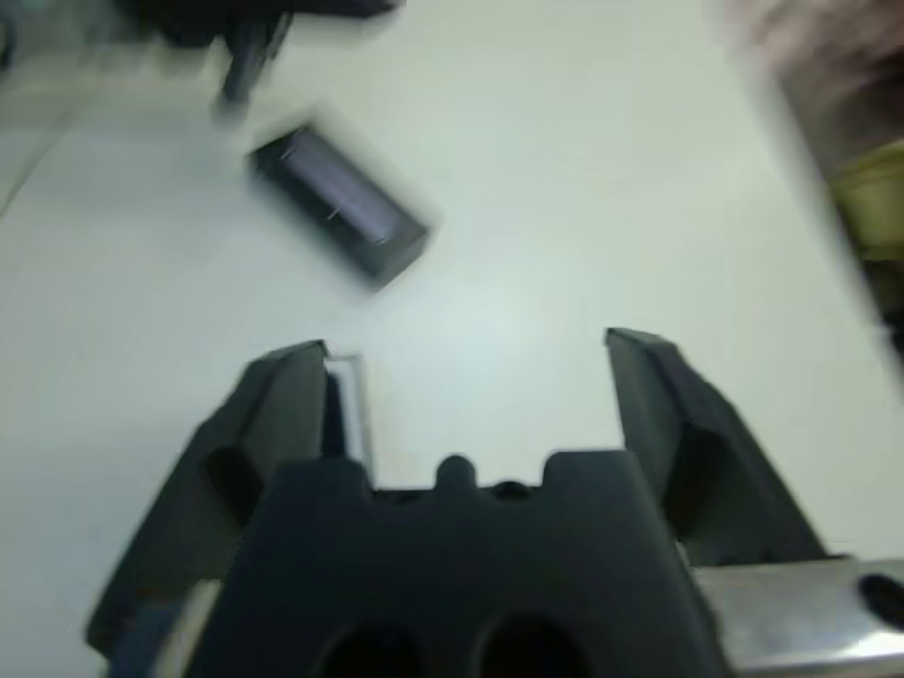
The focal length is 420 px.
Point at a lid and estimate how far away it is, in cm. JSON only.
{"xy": [339, 206], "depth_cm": 25.9}
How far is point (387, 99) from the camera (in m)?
0.335
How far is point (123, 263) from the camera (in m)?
0.231
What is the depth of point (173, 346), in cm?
22.5
